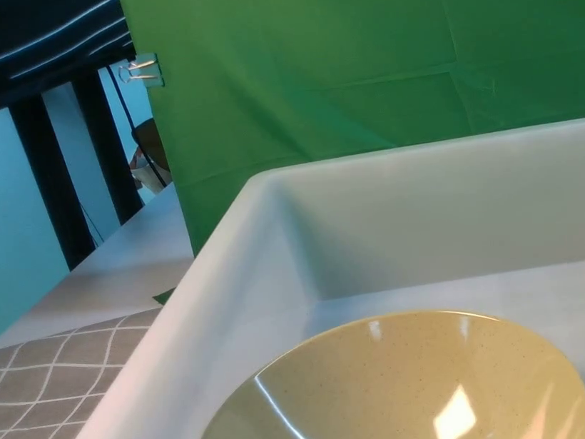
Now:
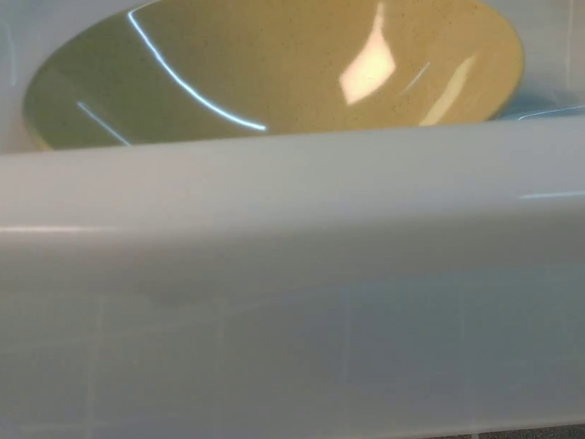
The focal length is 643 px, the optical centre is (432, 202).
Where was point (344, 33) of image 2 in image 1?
[433, 365]
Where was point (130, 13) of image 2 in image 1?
[257, 377]
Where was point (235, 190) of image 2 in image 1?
out of view
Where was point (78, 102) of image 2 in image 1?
out of view
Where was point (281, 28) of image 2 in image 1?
[380, 367]
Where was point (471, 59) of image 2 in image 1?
[547, 398]
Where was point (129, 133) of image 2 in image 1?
out of view
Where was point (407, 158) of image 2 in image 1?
out of view
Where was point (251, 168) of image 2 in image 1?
out of view
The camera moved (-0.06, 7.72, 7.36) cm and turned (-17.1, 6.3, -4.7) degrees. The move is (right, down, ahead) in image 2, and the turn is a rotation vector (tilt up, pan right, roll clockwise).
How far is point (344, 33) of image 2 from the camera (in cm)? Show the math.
Match in image 1: (433, 365)
Lens distortion: small
Without the rotation = (433, 365) rotated by (17.1, -6.3, 4.7) degrees = (357, 167)
Parallax in y = 167 - 33 = 134 px
Pixels from centre = 167 - 202 = -35 px
Depth = (focal length * move down - pixels from centre * move ahead) / parallax = (643 * 7.72 - (-35) * 7.36) / 134 = (4963.96 - (-257.6)) / 134 = 5221.56 / 134 = 39.0 cm
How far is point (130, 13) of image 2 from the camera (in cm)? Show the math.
Match in image 1: (257, 377)
Lens distortion: small
Without the rotation = (257, 377) rotated by (17.1, -6.3, 4.7) degrees = (179, 166)
Parallax in y = 166 - 13 = 153 px
Pixels from centre = 166 - 202 = -36 px
Depth = (focal length * move down - pixels from centre * move ahead) / parallax = (643 * 7.72 - (-36) * 7.36) / 153 = (4963.96 - (-264.96)) / 153 = 5228.92 / 153 = 34.2 cm
